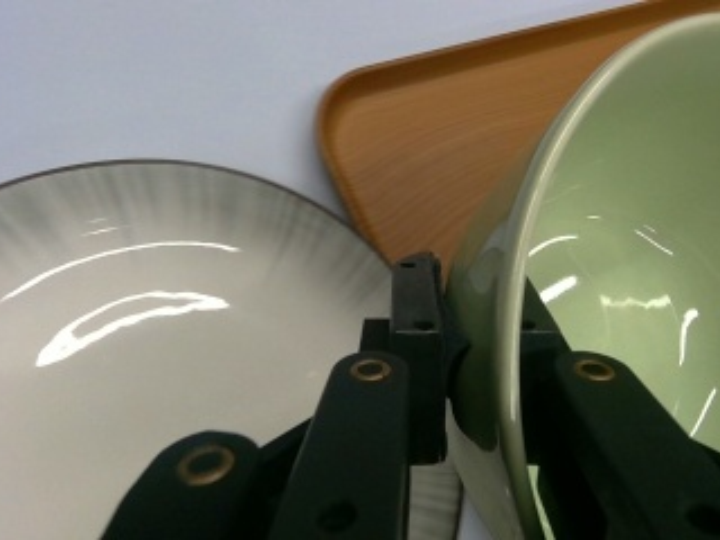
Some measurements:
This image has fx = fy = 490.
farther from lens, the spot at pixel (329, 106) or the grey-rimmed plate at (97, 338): spot at pixel (329, 106)
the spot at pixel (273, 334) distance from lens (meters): 0.176
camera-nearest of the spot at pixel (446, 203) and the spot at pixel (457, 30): spot at pixel (446, 203)
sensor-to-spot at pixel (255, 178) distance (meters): 0.167
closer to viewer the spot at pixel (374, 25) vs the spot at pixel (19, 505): spot at pixel (19, 505)
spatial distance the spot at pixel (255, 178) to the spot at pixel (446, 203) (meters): 0.084
